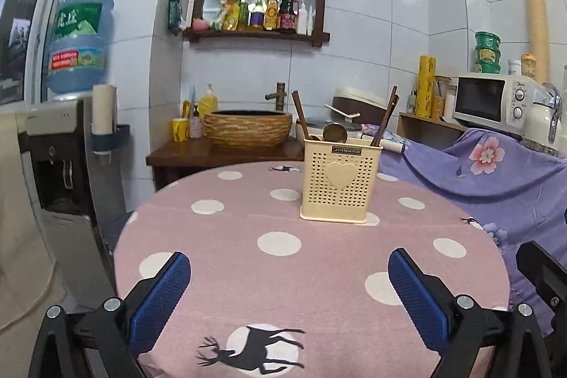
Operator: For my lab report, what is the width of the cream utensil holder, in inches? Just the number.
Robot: 5
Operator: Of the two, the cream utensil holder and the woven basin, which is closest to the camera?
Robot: cream utensil holder
